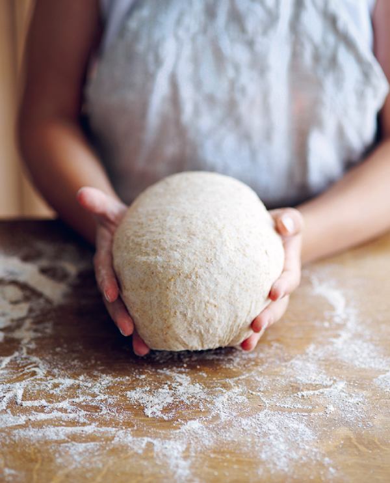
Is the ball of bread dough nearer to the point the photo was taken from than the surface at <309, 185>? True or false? True.
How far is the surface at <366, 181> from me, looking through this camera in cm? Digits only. 91.7
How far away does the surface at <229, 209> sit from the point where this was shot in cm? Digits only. 72.2
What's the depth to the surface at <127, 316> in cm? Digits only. 70.5
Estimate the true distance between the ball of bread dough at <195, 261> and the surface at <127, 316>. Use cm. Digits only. 9.8
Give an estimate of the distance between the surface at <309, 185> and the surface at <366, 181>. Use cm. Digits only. 8.1
